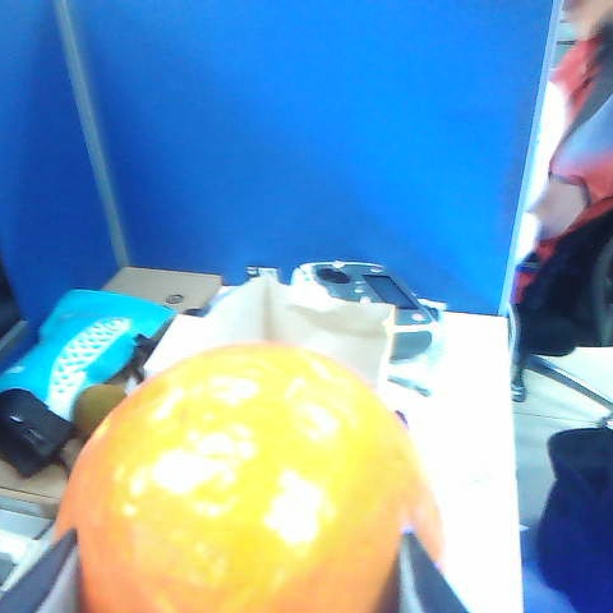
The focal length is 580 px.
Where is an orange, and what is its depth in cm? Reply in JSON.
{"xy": [252, 482], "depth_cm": 8.5}
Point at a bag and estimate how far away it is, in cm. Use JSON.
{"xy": [612, 543], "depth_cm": 107.5}
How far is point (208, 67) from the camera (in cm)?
74.2
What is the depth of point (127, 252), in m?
0.956
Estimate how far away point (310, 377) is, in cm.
10.2
